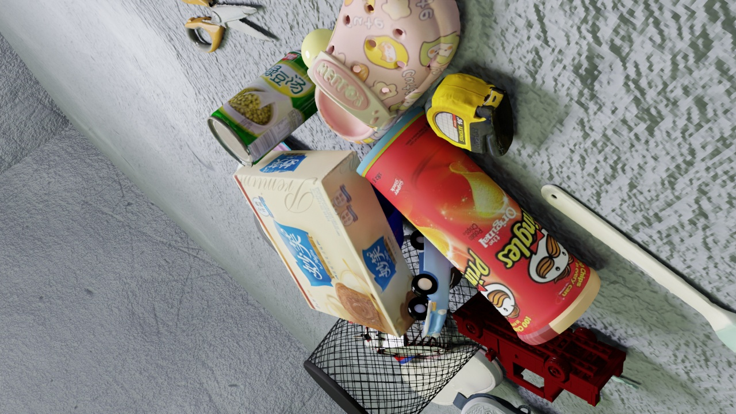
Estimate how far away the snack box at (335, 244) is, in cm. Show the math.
Edge pixels: (297, 151), (394, 336)
Real span across the line of sight ≈ 22.8 cm
Span in pixels = √((394 - 297)² + (336 - 151)²) = 209 px
Focal length ≈ 530 px
Depth = focal length · real span / span in pixels = 530 · 22.8 / 209 = 57.8 cm
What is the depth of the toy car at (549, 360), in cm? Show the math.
Edge pixels: (452, 315), (622, 371)
Real span across the line of sight ≈ 19.1 cm
Span in pixels = √((622 - 452)² + (371 - 315)²) = 179 px
Depth = focal length · real span / span in pixels = 530 · 19.1 / 179 = 56.6 cm
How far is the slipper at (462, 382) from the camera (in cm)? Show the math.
Edge pixels: (412, 388), (501, 370)
Real span across the line of sight ≈ 15.8 cm
Span in pixels = √((501 - 412)² + (388 - 370)²) = 91 px
Depth = focal length · real span / span in pixels = 530 · 15.8 / 91 = 92.0 cm
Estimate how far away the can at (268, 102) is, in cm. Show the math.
Edge pixels: (216, 139), (307, 68)
Real span across the line of sight ≈ 12.1 cm
Span in pixels = √((307 - 216)² + (139 - 68)²) = 115 px
Depth = focal length · real span / span in pixels = 530 · 12.1 / 115 = 55.8 cm
